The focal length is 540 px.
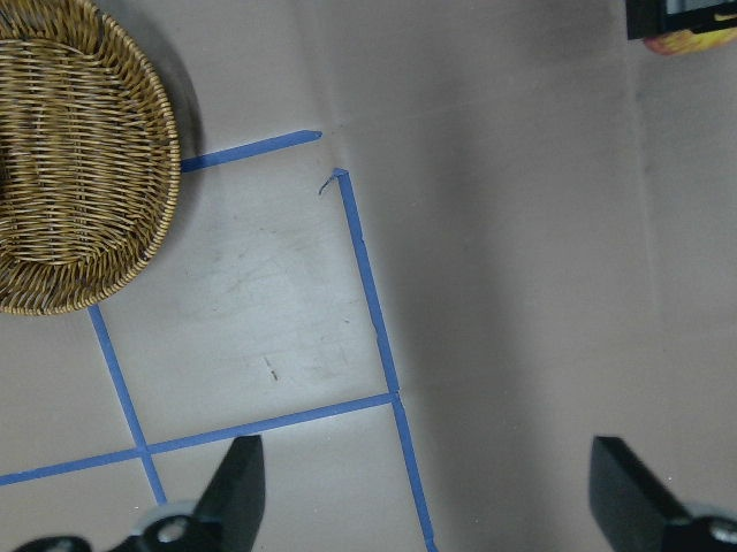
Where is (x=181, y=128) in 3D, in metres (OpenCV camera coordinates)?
(-0.156, -0.117, 0.426)

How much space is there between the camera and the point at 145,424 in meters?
0.483

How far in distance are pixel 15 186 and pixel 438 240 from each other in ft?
1.125

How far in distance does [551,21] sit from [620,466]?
38.1cm

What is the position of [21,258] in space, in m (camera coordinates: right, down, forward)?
(-0.294, -0.014, 0.440)

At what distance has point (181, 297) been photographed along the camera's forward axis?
0.457m

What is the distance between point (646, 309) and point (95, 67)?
48.8 centimetres

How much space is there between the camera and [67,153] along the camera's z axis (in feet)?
1.395

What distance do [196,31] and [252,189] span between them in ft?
0.410

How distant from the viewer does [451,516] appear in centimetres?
50.2

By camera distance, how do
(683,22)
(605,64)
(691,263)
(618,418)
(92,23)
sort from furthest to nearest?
(618,418) → (691,263) → (605,64) → (92,23) → (683,22)

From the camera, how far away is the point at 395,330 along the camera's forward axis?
1.516 feet

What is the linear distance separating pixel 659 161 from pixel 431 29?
0.211 m

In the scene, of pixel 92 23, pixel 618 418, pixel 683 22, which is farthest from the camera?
pixel 618 418

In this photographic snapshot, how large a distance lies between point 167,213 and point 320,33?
0.179 metres

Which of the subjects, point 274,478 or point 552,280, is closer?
point 552,280

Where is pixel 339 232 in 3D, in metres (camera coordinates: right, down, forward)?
(-0.033, -0.035, 0.445)

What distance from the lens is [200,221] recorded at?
0.443 m

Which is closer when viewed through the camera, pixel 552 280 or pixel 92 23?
pixel 92 23

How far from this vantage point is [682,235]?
44.6cm

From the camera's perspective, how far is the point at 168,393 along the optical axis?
47.7 cm

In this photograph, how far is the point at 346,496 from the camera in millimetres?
498

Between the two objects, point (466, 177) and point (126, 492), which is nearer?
point (466, 177)
